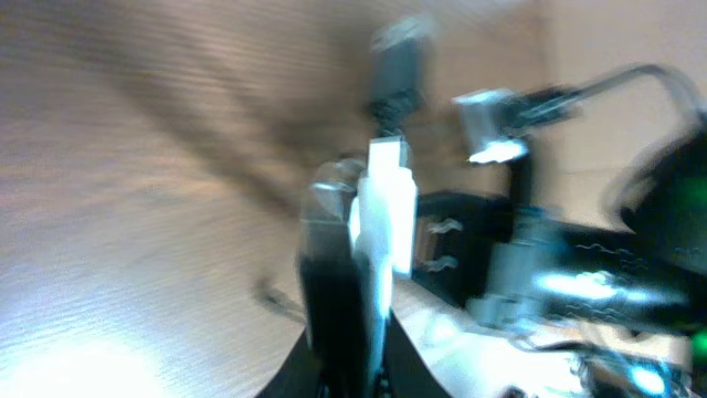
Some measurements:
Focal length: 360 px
Along the camera's viewing axis, the point at (523,292) is 17 cm out.
Compared with the point at (688,201), the point at (177,248) is farther from the lens by 9 cm.
The distance from the point at (87,301) to the point at (200,136) is 13 cm.
Weighing the point at (200,136) against the point at (477,301) for camera distance, the nearer is the point at (477,301).
Relative to the camera, the point at (51,139) sits at a depth of 20 cm.
The point at (87,301) has a depth from the camera of 21 cm.
